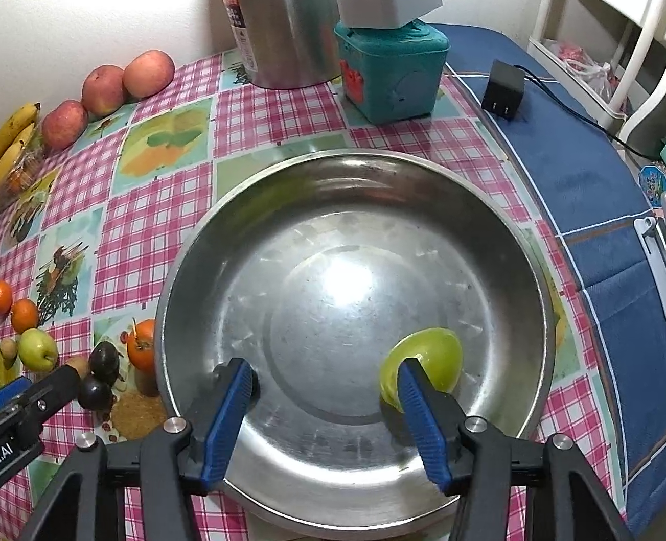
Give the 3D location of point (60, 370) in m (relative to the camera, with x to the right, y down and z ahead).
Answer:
(-0.142, 0.050, 0.111)

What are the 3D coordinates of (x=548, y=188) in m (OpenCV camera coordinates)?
(0.193, -0.075, 0.225)

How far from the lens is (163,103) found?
315 mm

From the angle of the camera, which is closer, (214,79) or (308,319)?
(308,319)

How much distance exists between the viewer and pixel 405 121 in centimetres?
26.5

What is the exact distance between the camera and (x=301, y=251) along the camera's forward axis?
0.214 m

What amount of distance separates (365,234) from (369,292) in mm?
42

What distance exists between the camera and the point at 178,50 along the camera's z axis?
0.337 m

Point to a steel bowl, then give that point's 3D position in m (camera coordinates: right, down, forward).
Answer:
(273, 199), at (-0.041, -0.049, 0.211)

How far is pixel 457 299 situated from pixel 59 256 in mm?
371

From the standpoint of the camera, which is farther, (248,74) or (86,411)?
(248,74)

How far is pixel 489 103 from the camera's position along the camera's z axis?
0.259 m

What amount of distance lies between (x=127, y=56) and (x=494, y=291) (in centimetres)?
54.2

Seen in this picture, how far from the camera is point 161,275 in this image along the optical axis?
0.707 ft

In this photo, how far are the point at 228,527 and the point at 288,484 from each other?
0.184 ft

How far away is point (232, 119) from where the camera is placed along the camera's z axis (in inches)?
11.04

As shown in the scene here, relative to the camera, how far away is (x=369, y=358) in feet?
0.599

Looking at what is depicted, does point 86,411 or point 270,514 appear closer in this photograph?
point 270,514
